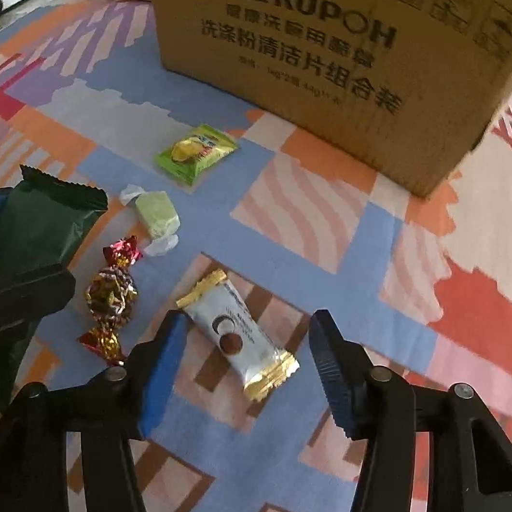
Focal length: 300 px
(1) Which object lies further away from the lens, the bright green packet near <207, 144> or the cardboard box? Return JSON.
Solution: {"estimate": "bright green packet"}
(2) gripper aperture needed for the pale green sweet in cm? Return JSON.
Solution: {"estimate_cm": 1.7}
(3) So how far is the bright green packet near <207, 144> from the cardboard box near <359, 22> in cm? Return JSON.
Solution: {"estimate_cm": 10.5}
